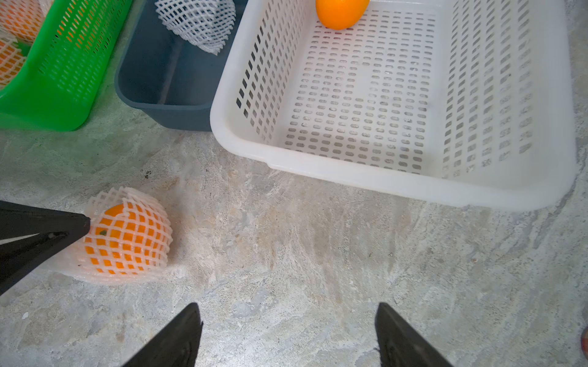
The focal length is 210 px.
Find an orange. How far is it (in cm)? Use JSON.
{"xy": [340, 14], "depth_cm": 28.4}
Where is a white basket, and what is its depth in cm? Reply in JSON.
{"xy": [433, 92], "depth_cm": 26.8}
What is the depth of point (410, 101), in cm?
27.1
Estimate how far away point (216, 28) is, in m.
0.31
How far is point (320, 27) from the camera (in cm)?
32.0
